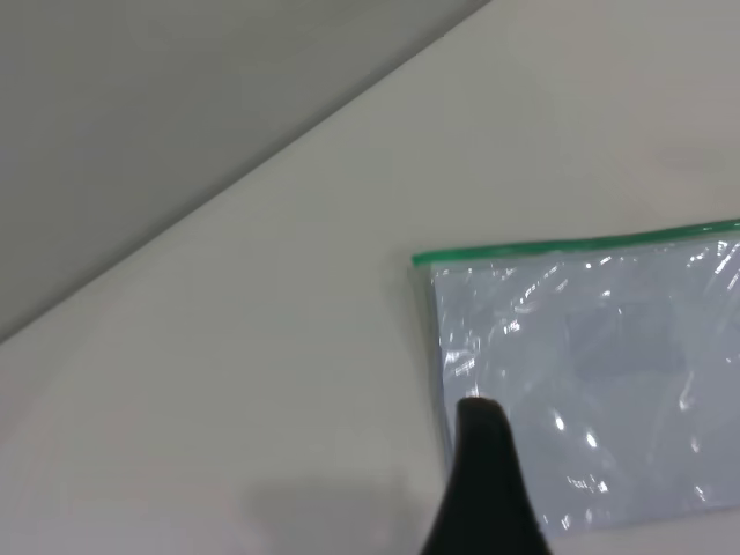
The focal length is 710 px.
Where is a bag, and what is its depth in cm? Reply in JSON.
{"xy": [590, 371], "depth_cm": 58.7}
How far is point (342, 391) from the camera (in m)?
0.578
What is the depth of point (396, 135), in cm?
65.1
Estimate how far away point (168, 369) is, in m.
0.580
